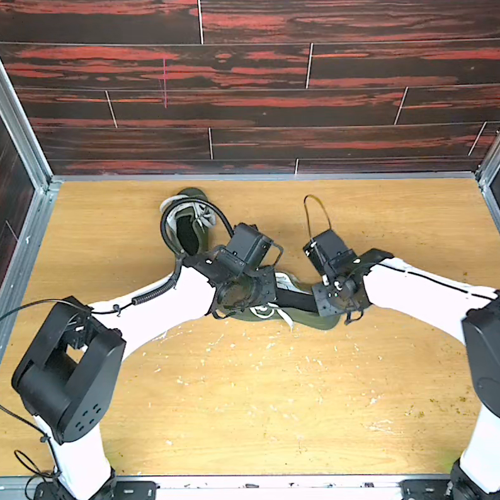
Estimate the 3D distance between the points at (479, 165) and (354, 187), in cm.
35.0
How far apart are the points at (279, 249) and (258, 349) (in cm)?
28.4
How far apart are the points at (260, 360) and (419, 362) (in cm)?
31.5
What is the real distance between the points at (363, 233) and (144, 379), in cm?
59.6
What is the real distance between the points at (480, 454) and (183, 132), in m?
0.877
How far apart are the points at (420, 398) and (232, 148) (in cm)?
70.3
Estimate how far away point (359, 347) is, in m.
0.928
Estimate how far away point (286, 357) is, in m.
0.914
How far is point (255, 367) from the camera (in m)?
0.902
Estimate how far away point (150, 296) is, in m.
0.561
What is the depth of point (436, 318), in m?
0.569
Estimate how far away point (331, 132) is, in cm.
113.1
